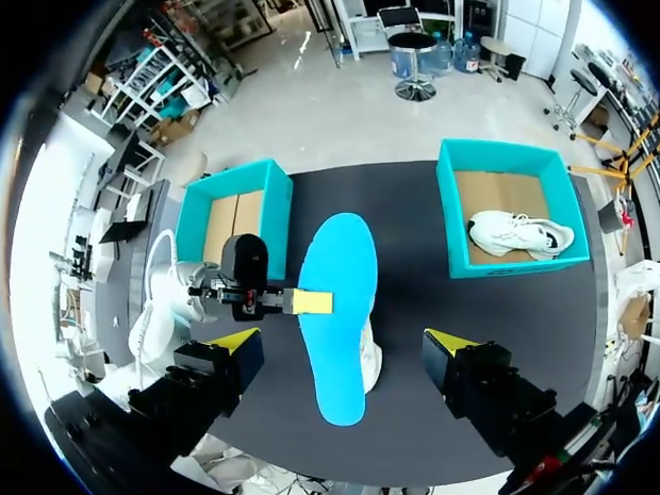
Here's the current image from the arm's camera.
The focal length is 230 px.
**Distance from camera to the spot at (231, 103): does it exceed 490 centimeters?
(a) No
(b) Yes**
a

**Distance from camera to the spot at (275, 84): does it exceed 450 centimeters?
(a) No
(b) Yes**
a

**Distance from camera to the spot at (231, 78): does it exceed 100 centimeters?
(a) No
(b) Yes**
b

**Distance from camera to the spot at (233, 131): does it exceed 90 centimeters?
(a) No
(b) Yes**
b

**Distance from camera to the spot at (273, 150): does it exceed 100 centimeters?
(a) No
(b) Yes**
b

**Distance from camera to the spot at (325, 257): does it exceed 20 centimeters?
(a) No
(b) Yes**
b

